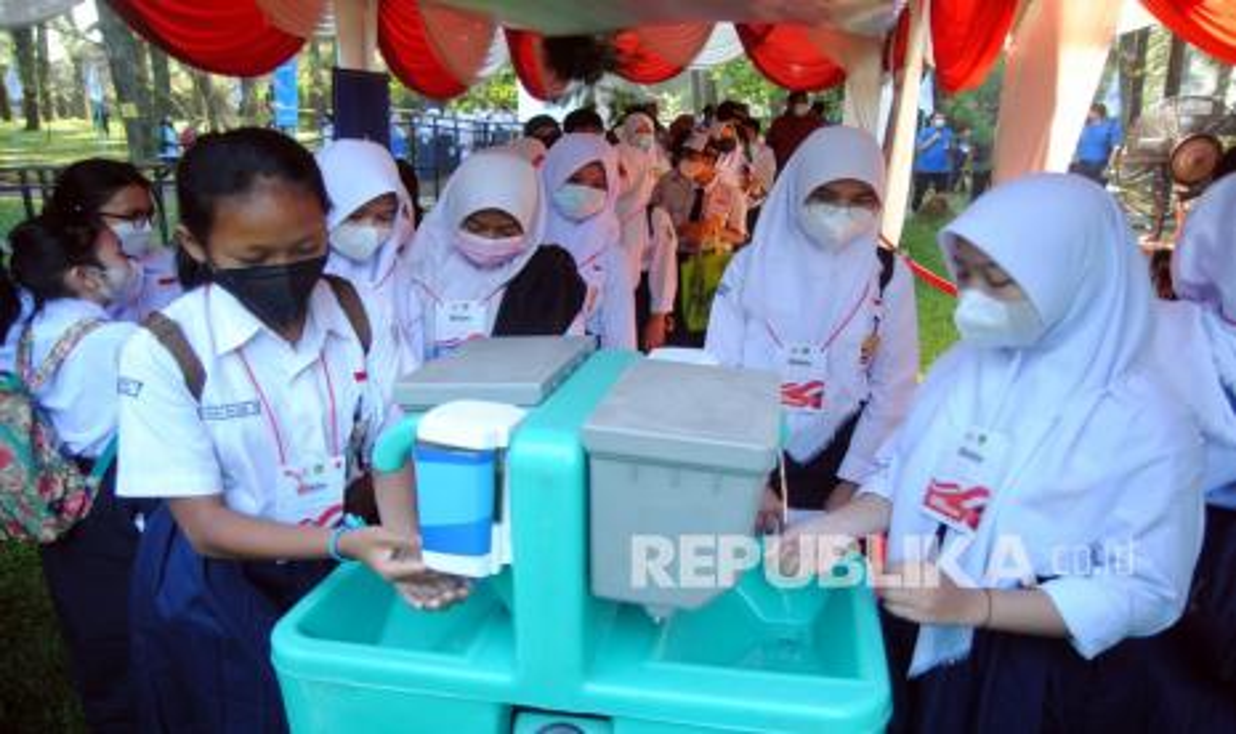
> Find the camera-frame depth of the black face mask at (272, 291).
Close to 1.42 m.
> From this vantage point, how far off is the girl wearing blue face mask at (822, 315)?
Depth: 2.28 m.
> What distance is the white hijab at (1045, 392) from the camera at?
It's about 1.45 m away.
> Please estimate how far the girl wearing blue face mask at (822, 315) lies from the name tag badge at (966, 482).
Around 0.84 m, point to point.
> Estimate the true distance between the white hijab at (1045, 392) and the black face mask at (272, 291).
0.93 m or so.
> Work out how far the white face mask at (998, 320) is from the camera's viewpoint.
Somewhere near 1.48 m.
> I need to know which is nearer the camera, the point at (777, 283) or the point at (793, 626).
The point at (793, 626) sits closer.
